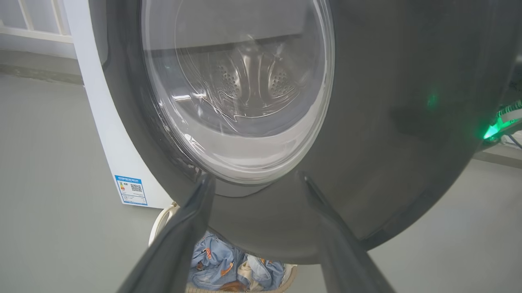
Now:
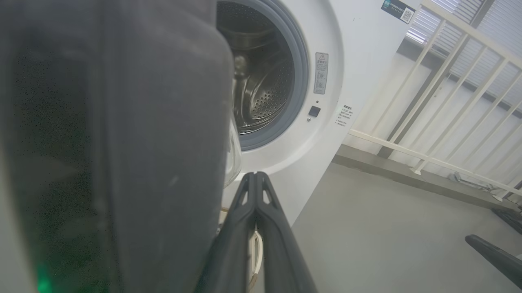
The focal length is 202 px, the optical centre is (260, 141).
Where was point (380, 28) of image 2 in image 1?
out of view
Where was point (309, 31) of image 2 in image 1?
out of view
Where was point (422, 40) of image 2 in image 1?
out of view
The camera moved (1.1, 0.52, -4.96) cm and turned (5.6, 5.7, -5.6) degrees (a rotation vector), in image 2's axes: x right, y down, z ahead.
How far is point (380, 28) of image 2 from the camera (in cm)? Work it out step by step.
In image 1: out of view, so can't triangulate
Depth by eye: about 36.6 cm
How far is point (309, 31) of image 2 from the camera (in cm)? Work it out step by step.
In image 1: out of view, so can't triangulate
Depth by eye: about 37.6 cm
